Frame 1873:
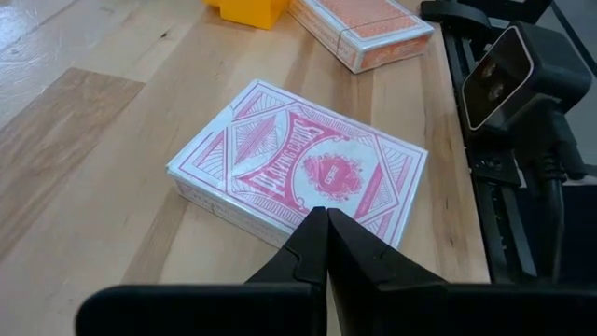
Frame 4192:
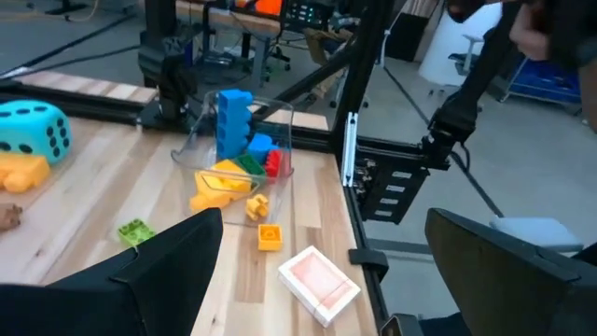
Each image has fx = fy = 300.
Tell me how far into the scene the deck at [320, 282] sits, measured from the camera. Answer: 39.4 cm
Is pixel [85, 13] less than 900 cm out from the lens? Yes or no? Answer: Yes
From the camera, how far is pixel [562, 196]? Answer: 252.6 cm
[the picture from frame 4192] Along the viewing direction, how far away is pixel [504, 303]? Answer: 7.2 cm
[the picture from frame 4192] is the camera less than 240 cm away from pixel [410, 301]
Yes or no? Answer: Yes
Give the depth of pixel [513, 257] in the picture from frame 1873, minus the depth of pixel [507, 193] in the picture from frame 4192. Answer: -225.8 cm
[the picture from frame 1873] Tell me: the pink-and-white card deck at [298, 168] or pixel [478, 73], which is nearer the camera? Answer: The pink-and-white card deck at [298, 168]
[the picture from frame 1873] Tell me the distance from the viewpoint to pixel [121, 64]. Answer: 17.2 cm
